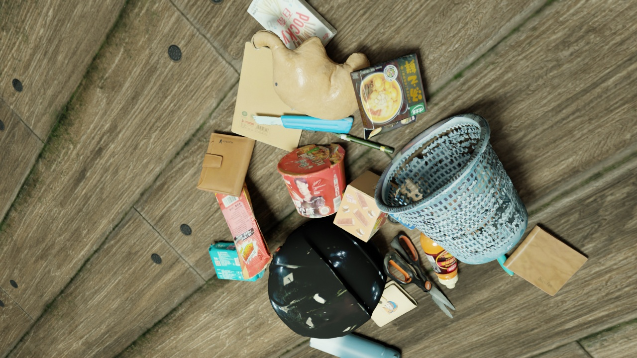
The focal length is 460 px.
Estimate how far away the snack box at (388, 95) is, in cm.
80.1
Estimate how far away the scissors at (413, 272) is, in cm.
96.4
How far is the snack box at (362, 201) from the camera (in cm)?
89.0
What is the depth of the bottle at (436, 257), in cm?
92.7
